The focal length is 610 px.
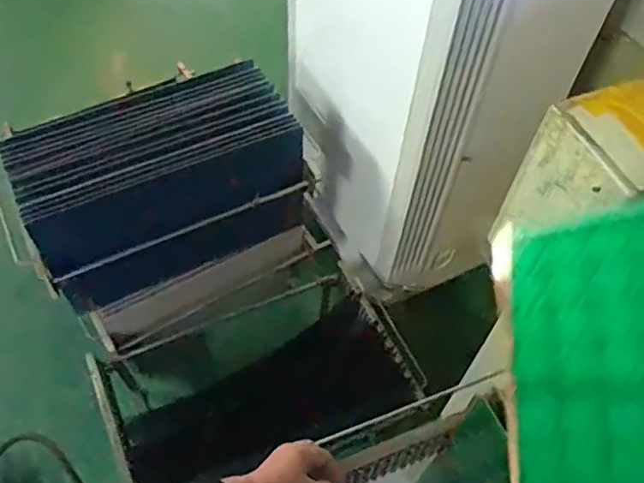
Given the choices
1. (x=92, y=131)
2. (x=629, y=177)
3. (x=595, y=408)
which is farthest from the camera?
(x=92, y=131)

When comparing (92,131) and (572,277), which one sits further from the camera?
(92,131)

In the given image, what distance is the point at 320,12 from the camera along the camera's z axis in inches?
55.18

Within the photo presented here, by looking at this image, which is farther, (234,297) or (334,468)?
(234,297)

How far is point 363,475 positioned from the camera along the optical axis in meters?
0.765

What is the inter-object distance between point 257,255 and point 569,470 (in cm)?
113.0

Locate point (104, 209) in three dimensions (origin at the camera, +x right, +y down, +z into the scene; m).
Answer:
(-0.455, -0.067, 1.253)

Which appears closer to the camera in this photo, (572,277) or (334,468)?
(572,277)

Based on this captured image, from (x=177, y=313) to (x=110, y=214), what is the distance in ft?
1.118

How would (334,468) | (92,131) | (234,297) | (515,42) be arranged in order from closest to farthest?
(334,468) → (515,42) → (92,131) → (234,297)

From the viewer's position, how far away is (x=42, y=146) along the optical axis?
1.208 m

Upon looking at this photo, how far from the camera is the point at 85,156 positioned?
1.234 m

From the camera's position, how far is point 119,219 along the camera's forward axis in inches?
50.85

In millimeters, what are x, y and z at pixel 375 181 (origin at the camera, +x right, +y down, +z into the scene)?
(137, -158, 1594)

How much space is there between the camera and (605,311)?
48.0cm

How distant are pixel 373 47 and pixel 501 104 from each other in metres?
0.433

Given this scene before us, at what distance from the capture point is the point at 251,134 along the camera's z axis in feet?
4.321

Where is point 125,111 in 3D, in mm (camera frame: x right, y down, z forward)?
(-419, -275, 1279)

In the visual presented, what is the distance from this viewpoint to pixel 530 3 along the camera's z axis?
97.0 centimetres

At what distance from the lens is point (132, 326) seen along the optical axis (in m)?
1.452

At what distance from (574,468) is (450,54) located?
27.72 inches

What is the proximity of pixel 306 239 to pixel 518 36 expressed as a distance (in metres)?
0.763

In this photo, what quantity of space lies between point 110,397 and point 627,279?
1178 millimetres
